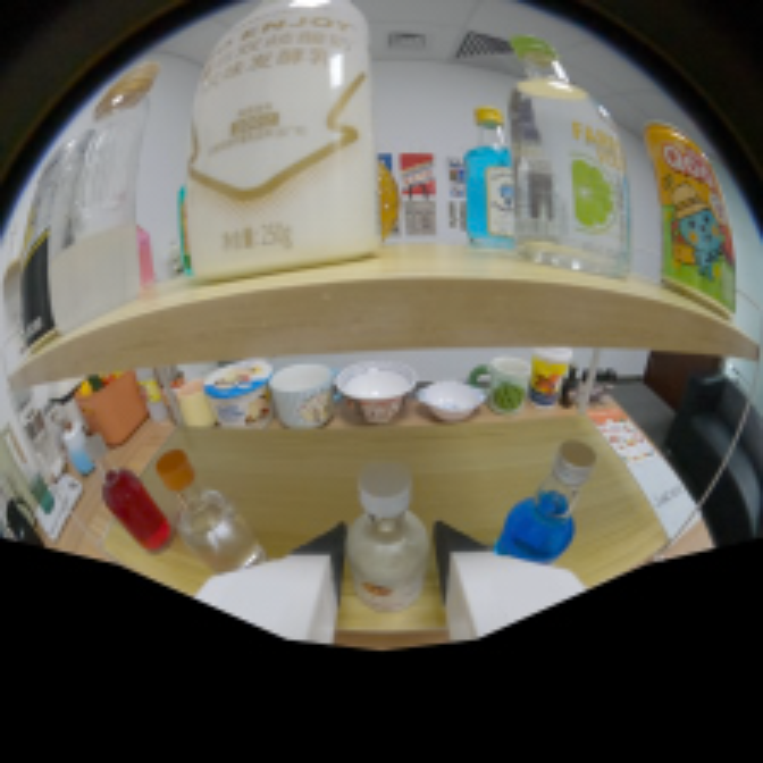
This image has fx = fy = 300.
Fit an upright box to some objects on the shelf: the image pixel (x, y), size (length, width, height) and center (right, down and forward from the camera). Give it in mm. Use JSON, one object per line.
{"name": "clear bottle with orange cap", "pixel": [209, 522], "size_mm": [38, 23, 97], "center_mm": [-87, 82, 125]}

